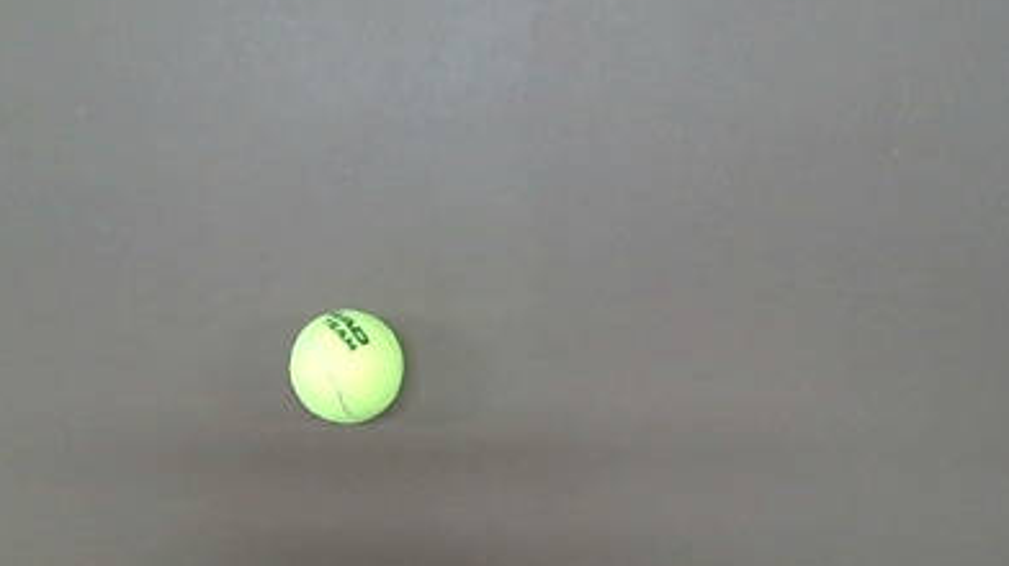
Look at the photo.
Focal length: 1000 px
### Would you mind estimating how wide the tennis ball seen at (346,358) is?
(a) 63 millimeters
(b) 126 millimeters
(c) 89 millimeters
a

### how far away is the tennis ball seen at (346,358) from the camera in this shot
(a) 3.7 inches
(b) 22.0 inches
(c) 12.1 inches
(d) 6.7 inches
b

